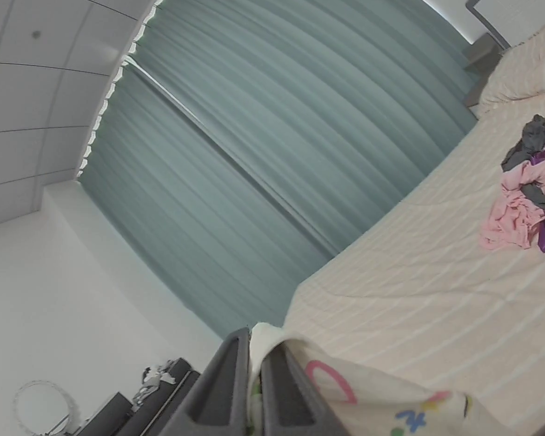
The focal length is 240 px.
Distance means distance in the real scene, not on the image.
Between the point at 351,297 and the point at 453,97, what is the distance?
1455 millimetres

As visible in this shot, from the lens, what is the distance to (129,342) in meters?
1.993

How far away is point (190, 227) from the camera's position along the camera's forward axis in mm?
2099

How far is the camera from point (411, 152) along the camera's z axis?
57.30 inches

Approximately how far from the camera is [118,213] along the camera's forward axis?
2326mm

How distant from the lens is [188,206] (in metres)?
2.038

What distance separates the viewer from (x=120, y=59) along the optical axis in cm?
175.2

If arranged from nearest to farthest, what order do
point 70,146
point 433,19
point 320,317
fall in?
point 320,317 → point 433,19 → point 70,146

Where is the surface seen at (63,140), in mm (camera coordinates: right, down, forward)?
(-2146, -790, 1855)

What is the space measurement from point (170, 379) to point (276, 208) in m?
1.749

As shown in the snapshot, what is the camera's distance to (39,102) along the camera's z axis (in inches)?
52.67

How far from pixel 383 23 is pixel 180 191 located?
2044mm

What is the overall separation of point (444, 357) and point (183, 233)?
210.4cm

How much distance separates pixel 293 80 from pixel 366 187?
2.916 feet

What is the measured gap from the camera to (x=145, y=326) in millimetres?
2031

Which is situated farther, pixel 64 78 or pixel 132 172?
pixel 132 172

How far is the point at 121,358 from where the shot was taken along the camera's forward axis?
1841 millimetres

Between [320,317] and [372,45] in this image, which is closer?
[320,317]

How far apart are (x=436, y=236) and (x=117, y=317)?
2.709 m

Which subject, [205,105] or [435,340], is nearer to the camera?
[435,340]

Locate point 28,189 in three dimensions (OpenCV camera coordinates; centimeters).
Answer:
(-261.9, -28.5, 180.8)

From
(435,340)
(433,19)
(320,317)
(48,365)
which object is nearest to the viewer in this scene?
(435,340)

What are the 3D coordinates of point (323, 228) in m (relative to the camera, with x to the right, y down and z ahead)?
(0.378, 0.078, 1.763)
